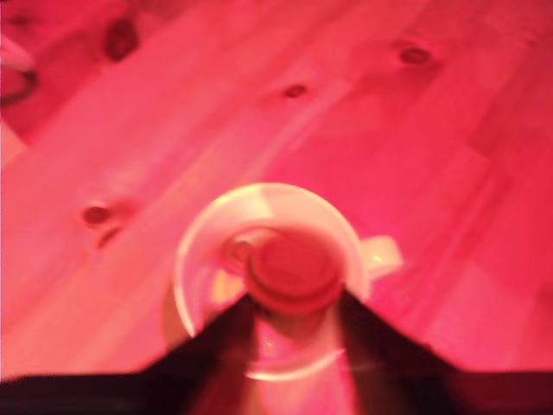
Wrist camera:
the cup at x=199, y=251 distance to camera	172 mm
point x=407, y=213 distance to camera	268 mm
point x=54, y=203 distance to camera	244 mm
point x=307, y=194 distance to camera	177 mm
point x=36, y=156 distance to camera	253 mm
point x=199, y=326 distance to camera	156 mm
